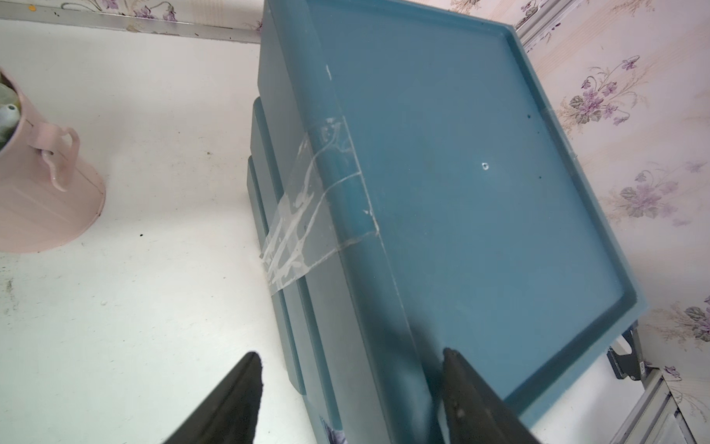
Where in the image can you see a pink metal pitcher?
[32, 180]

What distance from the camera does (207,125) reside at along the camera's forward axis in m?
0.32

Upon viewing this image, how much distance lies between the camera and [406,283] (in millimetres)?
103

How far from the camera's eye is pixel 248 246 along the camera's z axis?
296 millimetres

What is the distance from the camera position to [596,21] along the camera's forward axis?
53.0 cm

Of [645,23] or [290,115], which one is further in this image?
[645,23]

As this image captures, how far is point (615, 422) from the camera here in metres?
0.46

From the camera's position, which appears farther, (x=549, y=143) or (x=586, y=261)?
(x=549, y=143)

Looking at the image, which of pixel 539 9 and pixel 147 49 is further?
pixel 539 9

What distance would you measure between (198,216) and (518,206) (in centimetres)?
29.6

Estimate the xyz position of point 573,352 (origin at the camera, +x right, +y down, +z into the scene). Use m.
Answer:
(0.109, 0.061, 0.131)

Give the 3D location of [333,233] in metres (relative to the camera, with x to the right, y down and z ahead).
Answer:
(-0.008, 0.004, 0.099)

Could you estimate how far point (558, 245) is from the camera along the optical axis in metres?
0.15

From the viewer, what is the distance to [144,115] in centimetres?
29.1

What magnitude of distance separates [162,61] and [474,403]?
1.412 feet

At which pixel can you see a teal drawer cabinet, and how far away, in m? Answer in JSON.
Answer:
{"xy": [452, 168], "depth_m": 0.135}

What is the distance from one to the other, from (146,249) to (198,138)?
128 millimetres

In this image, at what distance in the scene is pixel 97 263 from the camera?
0.24 meters

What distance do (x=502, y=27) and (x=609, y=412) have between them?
61.6cm
